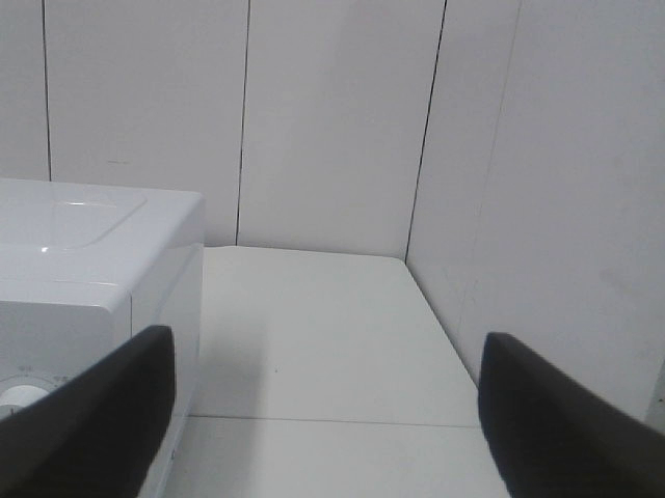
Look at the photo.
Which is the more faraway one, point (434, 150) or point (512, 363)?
point (434, 150)

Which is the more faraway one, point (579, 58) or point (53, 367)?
point (579, 58)

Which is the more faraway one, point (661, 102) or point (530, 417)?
point (661, 102)

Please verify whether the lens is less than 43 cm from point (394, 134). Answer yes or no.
no

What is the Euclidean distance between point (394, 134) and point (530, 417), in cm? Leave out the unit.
90.4

